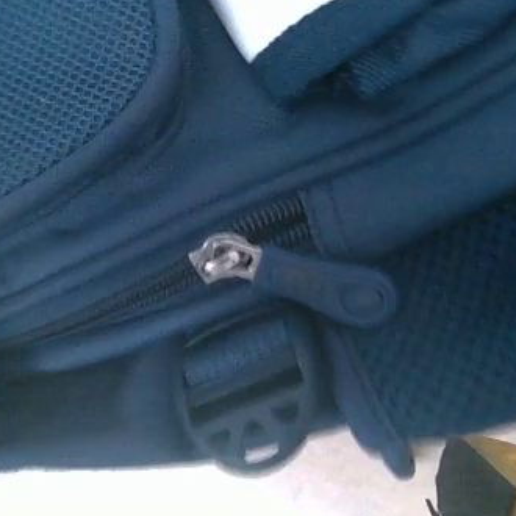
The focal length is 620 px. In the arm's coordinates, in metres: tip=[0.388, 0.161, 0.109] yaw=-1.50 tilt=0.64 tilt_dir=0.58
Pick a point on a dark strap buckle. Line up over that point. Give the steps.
Dark strap buckle: pixel (247, 412)
Spot straight below the gripper: (275, 414)
Offset right in the picture ≈ -0.006 m
Offset up in the picture ≈ 0.000 m
Picture right, in the arm's axes = (cos(yaw), sin(yaw)) = (cos(-1.50), sin(-1.50)) = (0.071, -0.997)
Picture up, in the arm's axes = (-sin(yaw), cos(yaw)) = (0.997, 0.071)
Move = offset right × picture right + offset up × picture up = -0.006 × (0.071, -0.997) + 0.000 × (0.997, 0.071) = (0.000, 0.006) m
New position = tip + move = (0.388, 0.161) + (0.000, 0.006) = (0.388, 0.167) m
Distance to move = √(0.000² + 0.006²) = 0.006 m
Lined up before the move (within 0.02 m)? 0.006 < 0.02, so yes
